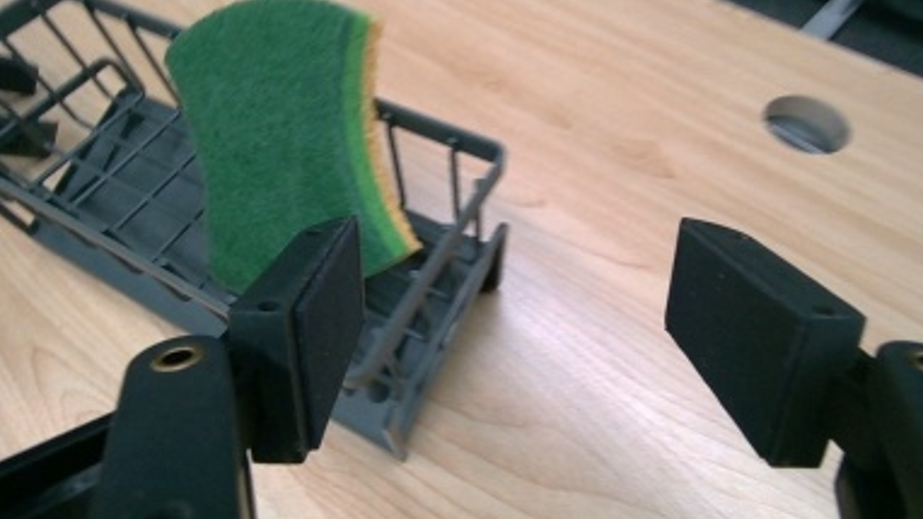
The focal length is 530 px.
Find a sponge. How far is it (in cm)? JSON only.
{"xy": [271, 61], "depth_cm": 17.1}
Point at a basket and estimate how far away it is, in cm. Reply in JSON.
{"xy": [80, 165], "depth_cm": 24.9}
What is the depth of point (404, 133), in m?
0.32
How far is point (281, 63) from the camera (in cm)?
17.0
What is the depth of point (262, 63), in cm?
17.2
